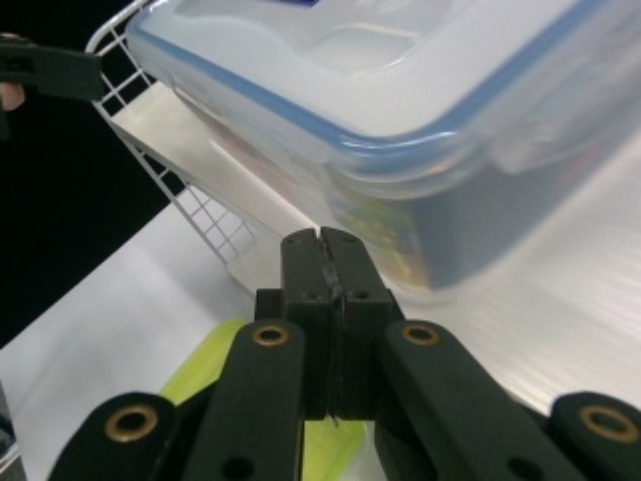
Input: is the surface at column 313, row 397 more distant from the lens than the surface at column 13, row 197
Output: Nope
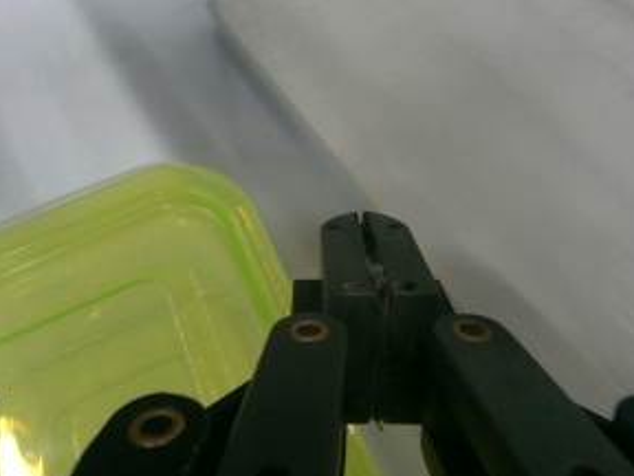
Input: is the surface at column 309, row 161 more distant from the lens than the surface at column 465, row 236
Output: Yep
